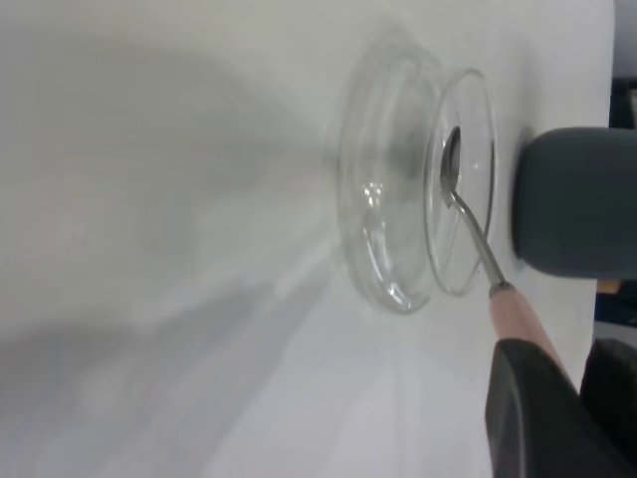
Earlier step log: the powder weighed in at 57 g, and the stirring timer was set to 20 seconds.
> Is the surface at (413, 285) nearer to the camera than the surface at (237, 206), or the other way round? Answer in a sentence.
Between the surface at (237, 206) and the surface at (413, 285), the one closer to the camera is the surface at (237, 206).
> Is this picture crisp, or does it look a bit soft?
It looks a bit soft and blurry rather than crisp.
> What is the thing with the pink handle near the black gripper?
It is a spoon.
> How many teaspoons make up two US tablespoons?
Two US tablespoons equal six teaspoons.
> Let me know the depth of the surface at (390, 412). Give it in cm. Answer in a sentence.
The photo places the surface at (390, 412) at a depth of 23.0 centimeters.
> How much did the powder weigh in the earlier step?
The powder weighed 57 g.
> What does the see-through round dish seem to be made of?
Clear glass or plastic
